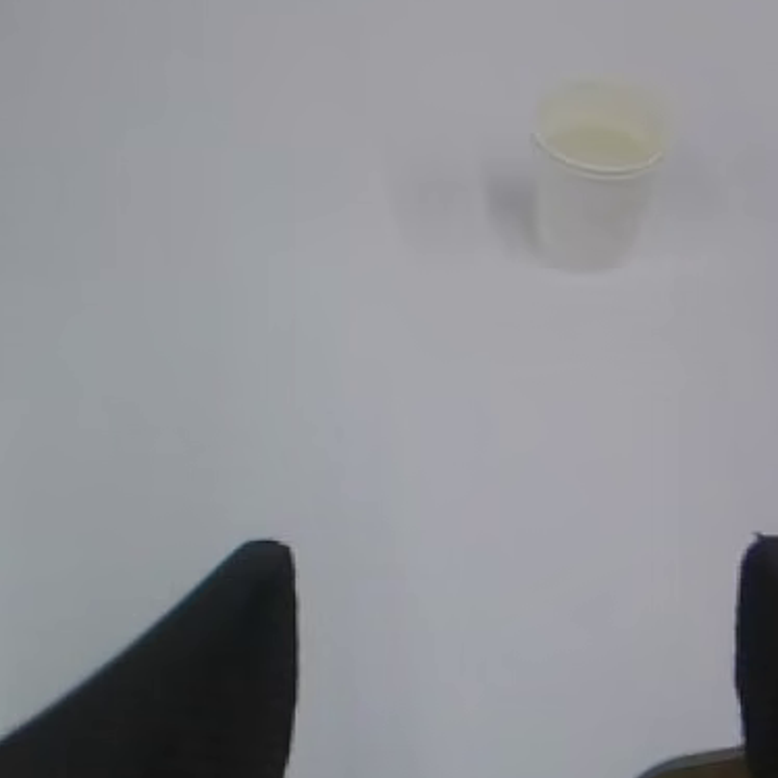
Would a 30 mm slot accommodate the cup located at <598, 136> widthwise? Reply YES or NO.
NO

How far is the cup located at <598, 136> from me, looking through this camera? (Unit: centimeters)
It's 52.7 cm away.

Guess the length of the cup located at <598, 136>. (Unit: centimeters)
I'd put the cup located at <598, 136> at 9.6 cm.

